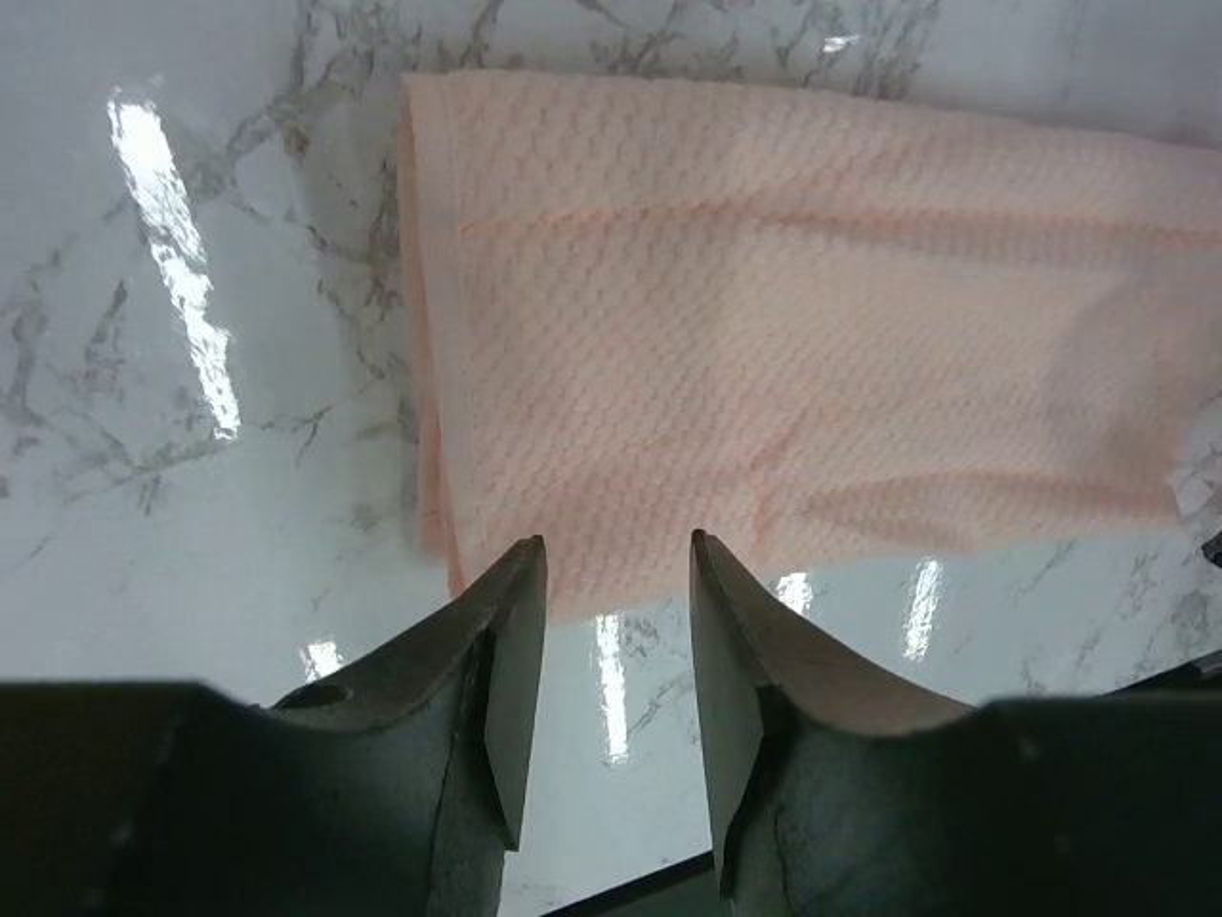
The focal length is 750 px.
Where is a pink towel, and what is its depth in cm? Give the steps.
Position in the image: (808, 325)
Edges: (811, 92), (811, 564)
Size in pixels = 564 - 92 = 472 px
Actual size ~ 12.9 cm
Distance from the camera = focal length * actual size / size in pixels = 750 * 12.9 / 472 = 20.5 cm
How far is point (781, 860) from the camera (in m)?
0.066
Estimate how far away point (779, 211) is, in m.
0.170
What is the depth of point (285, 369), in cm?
16.9
